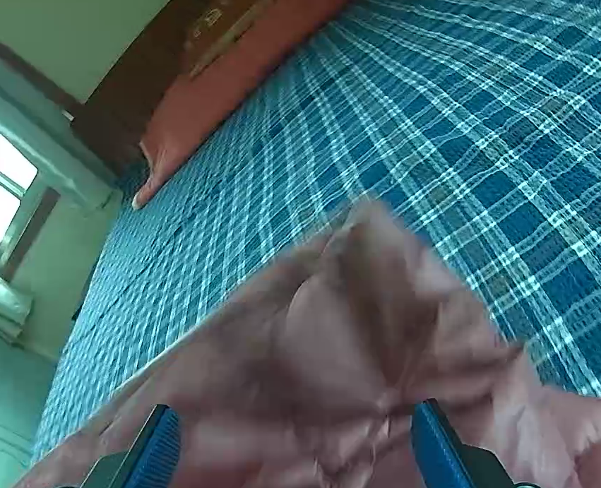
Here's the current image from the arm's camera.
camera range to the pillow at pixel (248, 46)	106.4 cm
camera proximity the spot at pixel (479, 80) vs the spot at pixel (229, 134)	the spot at pixel (479, 80)
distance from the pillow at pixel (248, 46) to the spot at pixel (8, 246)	173.3 cm
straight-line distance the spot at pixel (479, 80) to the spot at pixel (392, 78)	14.5 cm
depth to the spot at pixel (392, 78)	45.1 cm
